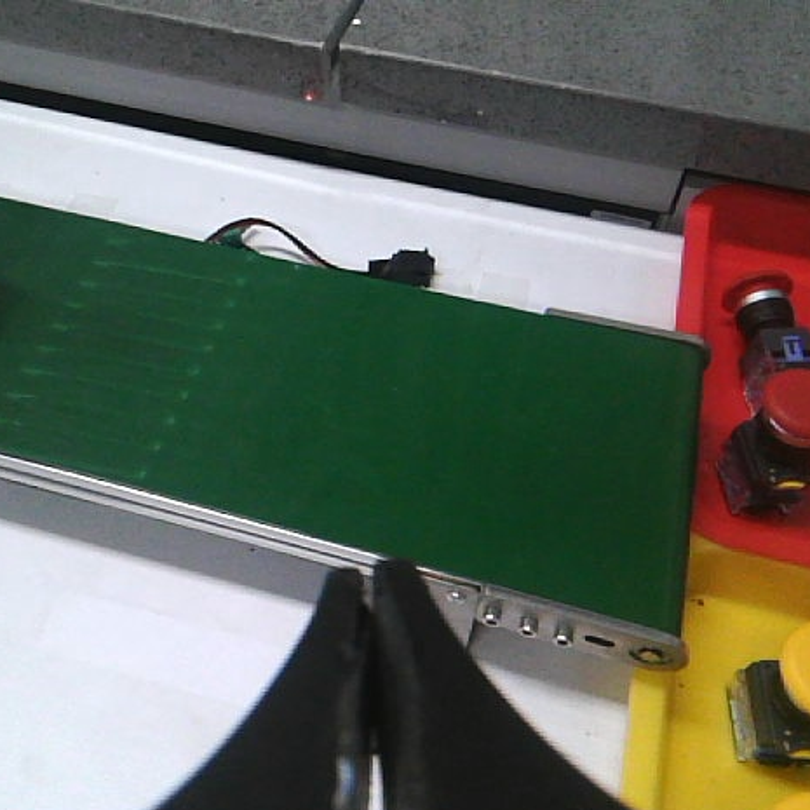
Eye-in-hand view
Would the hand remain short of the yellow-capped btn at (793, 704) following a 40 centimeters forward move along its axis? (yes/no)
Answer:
no
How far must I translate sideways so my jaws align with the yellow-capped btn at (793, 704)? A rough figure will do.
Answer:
right: 16 centimeters
